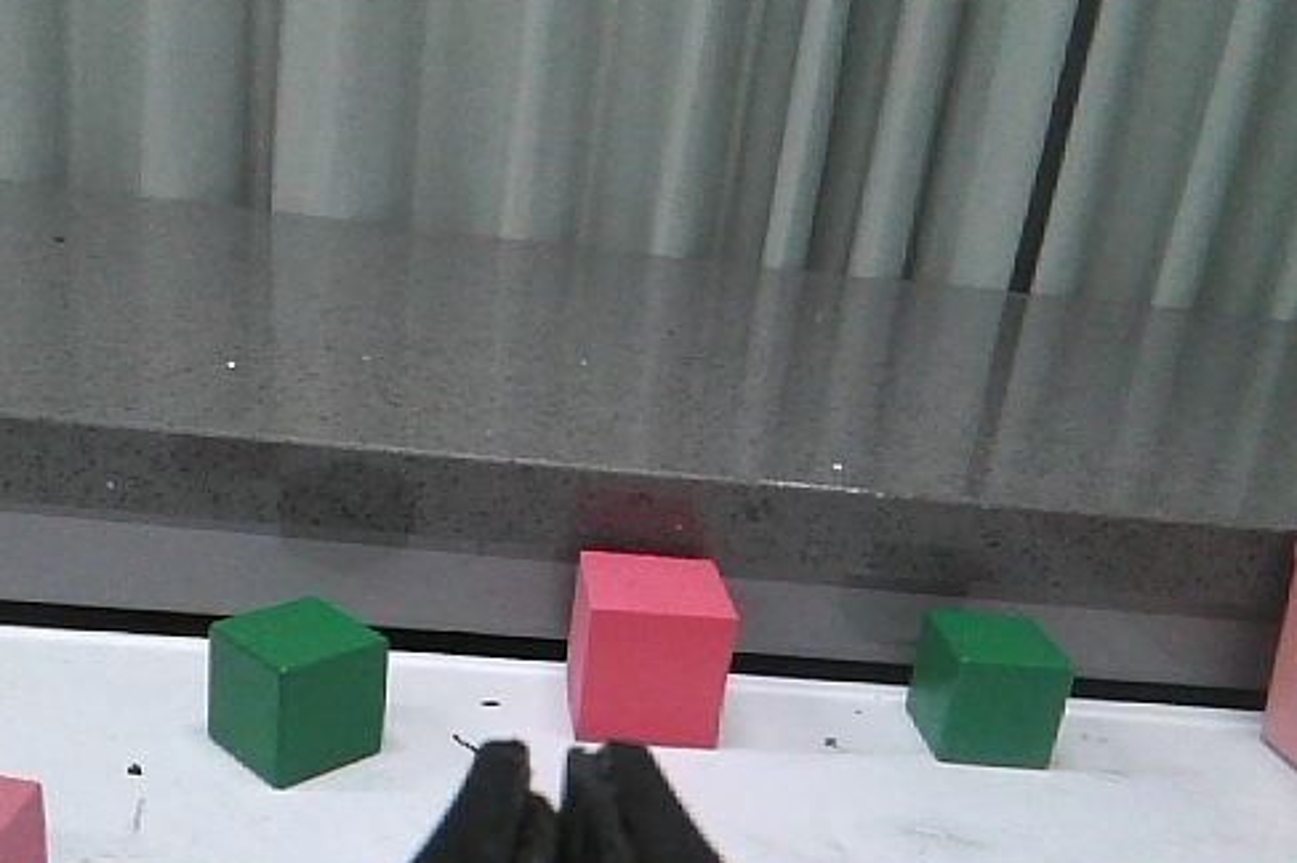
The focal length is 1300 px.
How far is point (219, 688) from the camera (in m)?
0.489
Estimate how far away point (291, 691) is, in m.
0.464
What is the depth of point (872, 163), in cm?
109.9
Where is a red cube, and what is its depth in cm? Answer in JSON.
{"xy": [656, 624], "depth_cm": 51.3}
